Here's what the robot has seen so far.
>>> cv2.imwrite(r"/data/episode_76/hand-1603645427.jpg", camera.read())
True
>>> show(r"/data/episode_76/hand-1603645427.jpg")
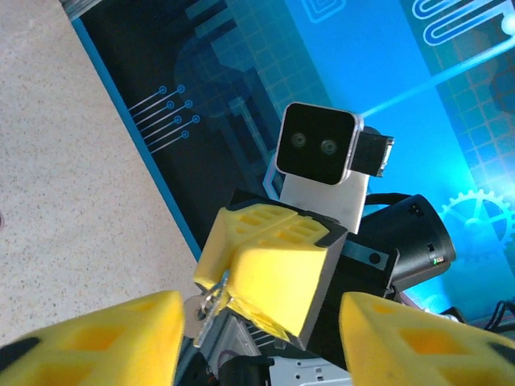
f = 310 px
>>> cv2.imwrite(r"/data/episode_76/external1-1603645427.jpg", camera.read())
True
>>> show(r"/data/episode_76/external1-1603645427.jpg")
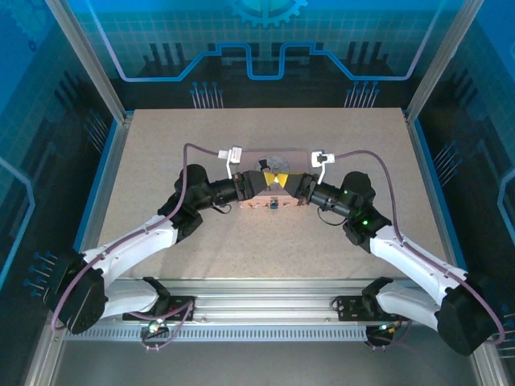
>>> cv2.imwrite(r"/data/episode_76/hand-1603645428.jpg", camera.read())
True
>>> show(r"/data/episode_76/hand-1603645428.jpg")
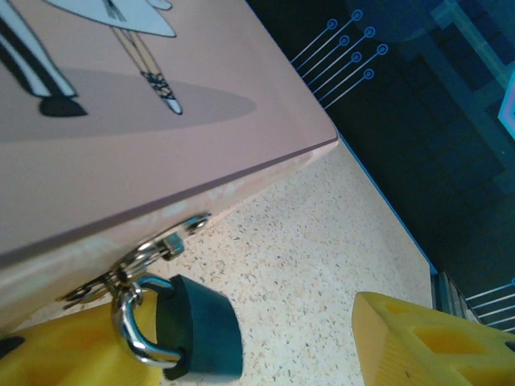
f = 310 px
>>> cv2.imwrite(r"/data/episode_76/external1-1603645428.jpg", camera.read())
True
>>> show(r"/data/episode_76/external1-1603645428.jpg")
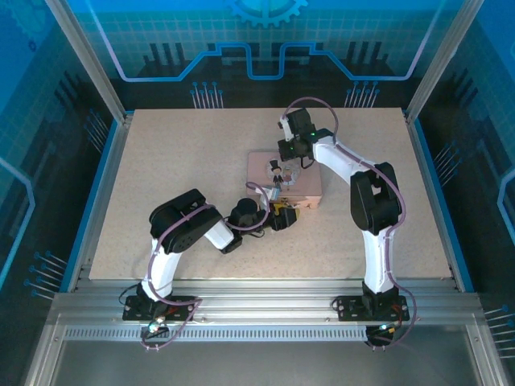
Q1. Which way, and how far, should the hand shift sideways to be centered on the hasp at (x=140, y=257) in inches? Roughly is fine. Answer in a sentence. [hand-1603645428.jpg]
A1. It comes to 1 inch left.

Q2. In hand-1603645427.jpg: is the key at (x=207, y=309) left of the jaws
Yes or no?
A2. yes

